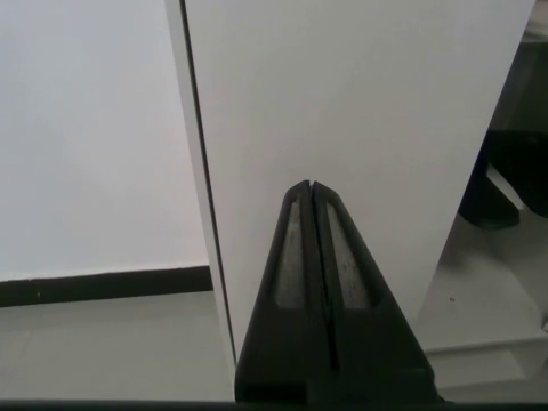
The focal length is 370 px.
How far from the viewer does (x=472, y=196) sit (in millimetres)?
420

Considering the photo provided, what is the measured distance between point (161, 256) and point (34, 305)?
0.27m

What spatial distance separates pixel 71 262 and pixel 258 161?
539 mm

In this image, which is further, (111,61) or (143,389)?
(143,389)

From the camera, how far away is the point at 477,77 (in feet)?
0.85

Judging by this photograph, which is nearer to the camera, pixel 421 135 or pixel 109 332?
pixel 421 135

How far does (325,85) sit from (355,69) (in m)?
0.02

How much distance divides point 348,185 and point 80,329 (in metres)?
0.60

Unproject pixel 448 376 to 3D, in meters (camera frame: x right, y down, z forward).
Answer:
(0.283, 0.277, 0.591)

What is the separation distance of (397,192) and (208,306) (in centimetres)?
49.2

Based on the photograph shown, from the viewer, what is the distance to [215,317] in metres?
0.68

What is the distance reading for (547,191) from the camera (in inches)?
16.96

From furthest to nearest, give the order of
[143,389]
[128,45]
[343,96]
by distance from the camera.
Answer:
[143,389], [128,45], [343,96]

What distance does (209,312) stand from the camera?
691 mm

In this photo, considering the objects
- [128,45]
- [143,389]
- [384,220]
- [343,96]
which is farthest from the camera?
[143,389]

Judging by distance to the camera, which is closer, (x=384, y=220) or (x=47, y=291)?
(x=384, y=220)

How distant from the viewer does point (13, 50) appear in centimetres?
45.8

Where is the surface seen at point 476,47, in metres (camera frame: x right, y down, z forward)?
(0.135, -0.105, 0.245)

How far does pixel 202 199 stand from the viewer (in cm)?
28.2

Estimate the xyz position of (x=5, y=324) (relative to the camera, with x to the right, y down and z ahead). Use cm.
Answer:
(-49.0, 21.8, 67.9)

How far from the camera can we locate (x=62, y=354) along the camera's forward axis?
25.17 inches

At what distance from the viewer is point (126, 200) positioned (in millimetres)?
599

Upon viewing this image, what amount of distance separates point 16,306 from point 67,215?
0.25 m
